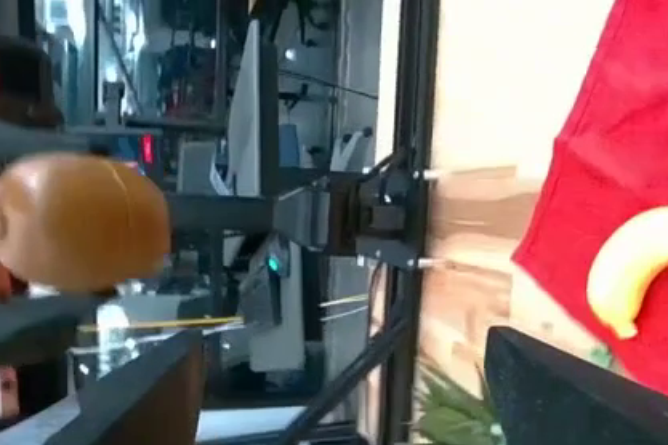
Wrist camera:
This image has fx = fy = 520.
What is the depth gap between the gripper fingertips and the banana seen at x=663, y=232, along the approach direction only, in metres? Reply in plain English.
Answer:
The approach-axis offset between the TCP and the banana seen at x=663, y=232 is 0.192 m.
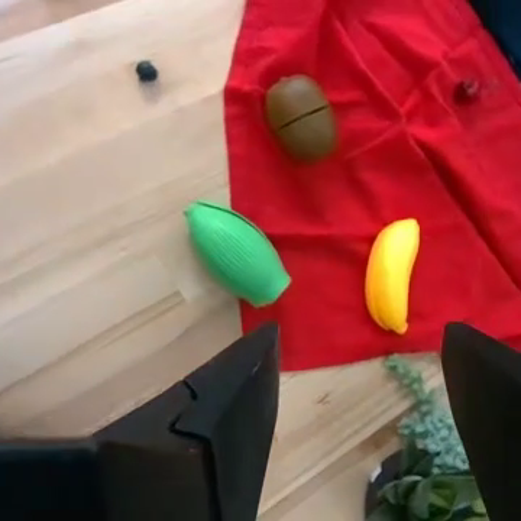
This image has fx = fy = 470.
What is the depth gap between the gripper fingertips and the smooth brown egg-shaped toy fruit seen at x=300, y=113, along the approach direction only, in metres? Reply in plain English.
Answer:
The approach-axis offset between the TCP and the smooth brown egg-shaped toy fruit seen at x=300, y=113 is 0.266 m.
